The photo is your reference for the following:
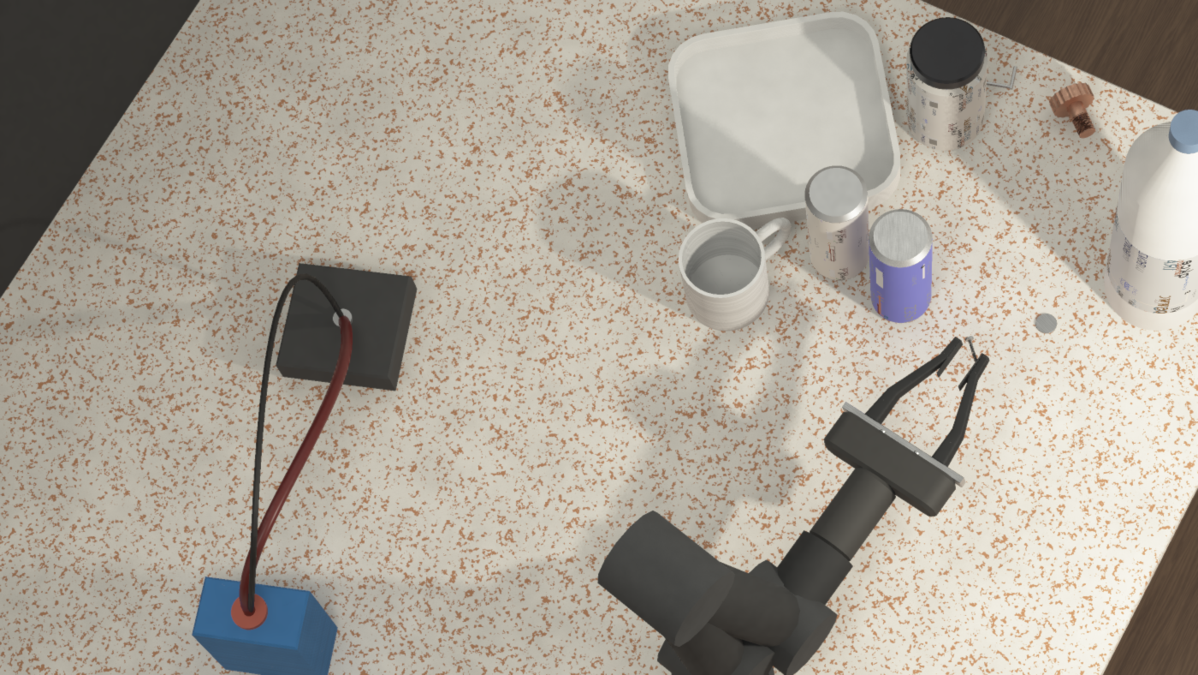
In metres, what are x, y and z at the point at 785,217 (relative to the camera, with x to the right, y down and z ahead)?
(0.167, -0.107, 2.339)

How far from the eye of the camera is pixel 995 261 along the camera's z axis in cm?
231.5

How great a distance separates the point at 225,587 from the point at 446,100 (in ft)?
1.749

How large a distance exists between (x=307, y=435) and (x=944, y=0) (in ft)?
4.304

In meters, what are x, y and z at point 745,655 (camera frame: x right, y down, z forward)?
(0.116, 0.252, 2.075)

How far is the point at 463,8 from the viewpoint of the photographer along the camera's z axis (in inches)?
97.12

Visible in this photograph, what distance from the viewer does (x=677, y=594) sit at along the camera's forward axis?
5.892 feet

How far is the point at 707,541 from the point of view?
7.380 ft

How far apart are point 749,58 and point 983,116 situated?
8.83 inches

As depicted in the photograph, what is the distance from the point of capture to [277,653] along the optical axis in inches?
84.88

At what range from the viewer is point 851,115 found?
7.805 ft

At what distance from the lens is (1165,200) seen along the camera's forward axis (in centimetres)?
205.1

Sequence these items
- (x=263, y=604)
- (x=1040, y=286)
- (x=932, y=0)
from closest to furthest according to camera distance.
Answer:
(x=263, y=604)
(x=1040, y=286)
(x=932, y=0)

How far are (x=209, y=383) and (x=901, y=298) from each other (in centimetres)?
62.4

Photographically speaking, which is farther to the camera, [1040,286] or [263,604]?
[1040,286]

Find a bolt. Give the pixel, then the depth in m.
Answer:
(1075, 107), 2.331 m

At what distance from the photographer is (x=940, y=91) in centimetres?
225.2

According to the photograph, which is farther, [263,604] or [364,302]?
[364,302]
